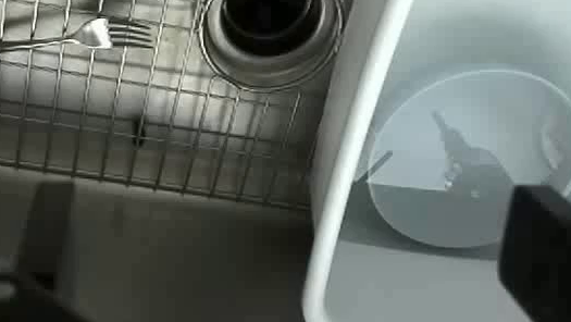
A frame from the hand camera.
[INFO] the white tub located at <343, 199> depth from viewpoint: 22.4 inches
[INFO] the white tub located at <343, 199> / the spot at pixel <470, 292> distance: 7.6 inches
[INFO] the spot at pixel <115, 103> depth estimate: 28.2 inches
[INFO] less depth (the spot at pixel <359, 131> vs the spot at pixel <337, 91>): The spot at pixel <359, 131>
